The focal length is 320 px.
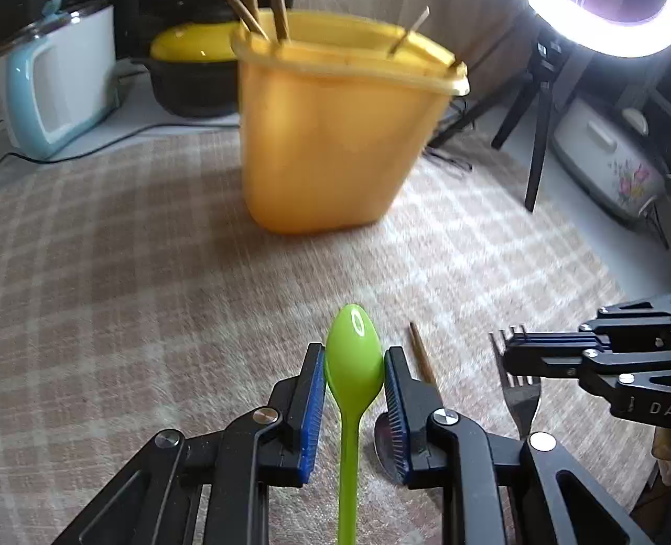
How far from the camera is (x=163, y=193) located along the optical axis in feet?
0.772

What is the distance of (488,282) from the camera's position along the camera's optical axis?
0.829 feet

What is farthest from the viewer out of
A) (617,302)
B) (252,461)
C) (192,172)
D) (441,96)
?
(617,302)

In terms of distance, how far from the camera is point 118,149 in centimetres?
25.7

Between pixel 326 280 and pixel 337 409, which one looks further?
pixel 326 280

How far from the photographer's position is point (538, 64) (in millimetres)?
242

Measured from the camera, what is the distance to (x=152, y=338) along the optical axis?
0.170m

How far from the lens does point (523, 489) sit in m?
0.054

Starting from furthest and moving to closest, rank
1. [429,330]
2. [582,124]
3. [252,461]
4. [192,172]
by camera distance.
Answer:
[582,124] → [192,172] → [429,330] → [252,461]

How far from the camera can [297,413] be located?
0.260 feet

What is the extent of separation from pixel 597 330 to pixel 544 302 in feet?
0.460

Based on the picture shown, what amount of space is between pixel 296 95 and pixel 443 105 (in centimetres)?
8.9

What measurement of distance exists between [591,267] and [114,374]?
0.476 meters

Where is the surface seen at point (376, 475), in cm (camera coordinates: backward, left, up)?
(-15.2, -2.1, -11.2)

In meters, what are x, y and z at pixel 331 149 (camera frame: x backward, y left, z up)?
(-0.174, 0.003, 0.070)

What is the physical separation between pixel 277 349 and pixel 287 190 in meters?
0.097

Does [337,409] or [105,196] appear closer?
[337,409]

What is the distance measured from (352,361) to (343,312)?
0.021 metres

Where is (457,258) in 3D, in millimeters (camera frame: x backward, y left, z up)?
(-261, -103, 12)

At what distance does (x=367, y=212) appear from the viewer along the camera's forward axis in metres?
0.243

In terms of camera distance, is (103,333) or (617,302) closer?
(103,333)

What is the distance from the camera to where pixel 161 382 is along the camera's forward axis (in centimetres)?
15.7

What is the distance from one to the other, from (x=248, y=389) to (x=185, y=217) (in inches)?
5.43
